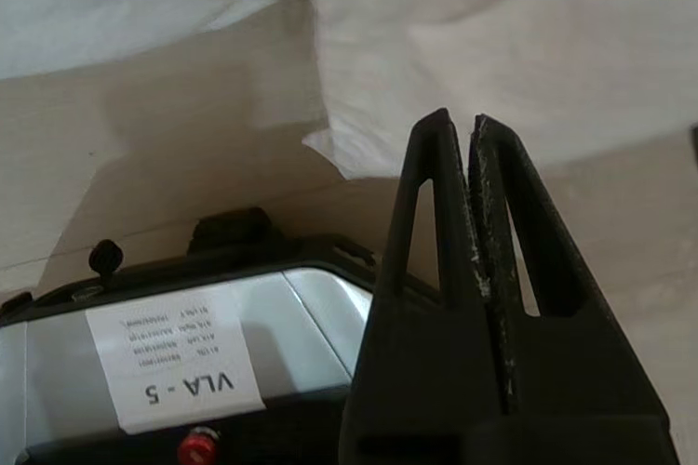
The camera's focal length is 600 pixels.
How wide do my fingers need to spread to hold the paper label seen at <170, 344>? Use centimeters. Answer: Looks like 10.8 centimeters.
